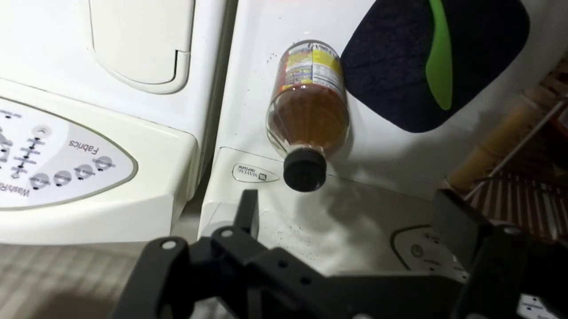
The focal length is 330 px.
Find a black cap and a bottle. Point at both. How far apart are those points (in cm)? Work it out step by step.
Black cap: at (304, 162), depth ≈ 22.2 cm
Bottle: at (308, 114), depth ≈ 26.0 cm
Offset in the image plane ≈ 3.9 cm
Depth offset = 26.0 − 22.2 = 3.8 cm
Total distance = √(offset in the image plane² + depth offset²) = √(3.9² + 3.8²) = 5.4 cm
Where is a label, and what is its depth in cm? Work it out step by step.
Pixel: (249, 174)
Edges: (232, 170), (277, 179)
Size in pixels = √((277 − 232)² + (179 − 170)²) = 46 px
Actual size ≈ 6.3 cm
Depth = focal length × actual size ÷ size in pixels = 330 × 6.3 ÷ 46 = 45.2 cm
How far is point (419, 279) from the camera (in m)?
0.095
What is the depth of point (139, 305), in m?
0.082
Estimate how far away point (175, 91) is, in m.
0.411
